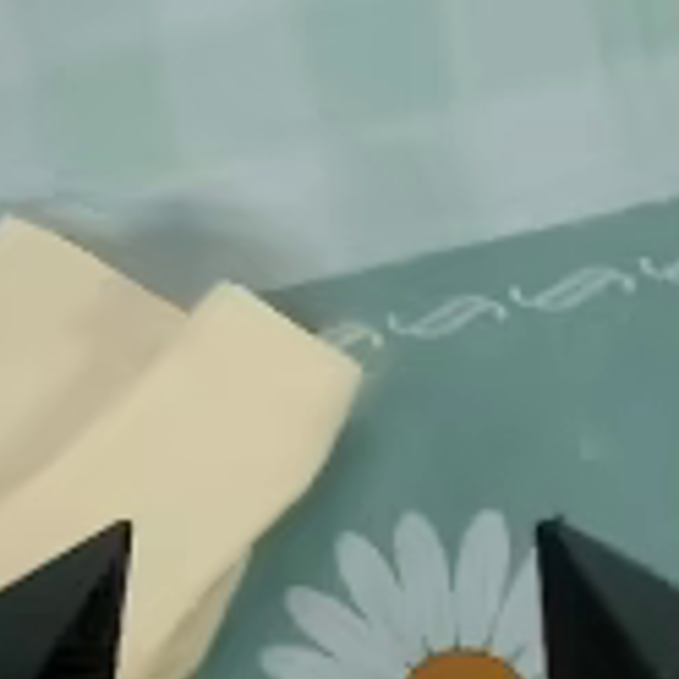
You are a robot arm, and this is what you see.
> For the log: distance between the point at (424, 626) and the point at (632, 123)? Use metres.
about 0.157 metres
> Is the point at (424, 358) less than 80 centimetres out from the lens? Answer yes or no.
yes
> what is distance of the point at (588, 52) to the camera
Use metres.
about 0.352 metres
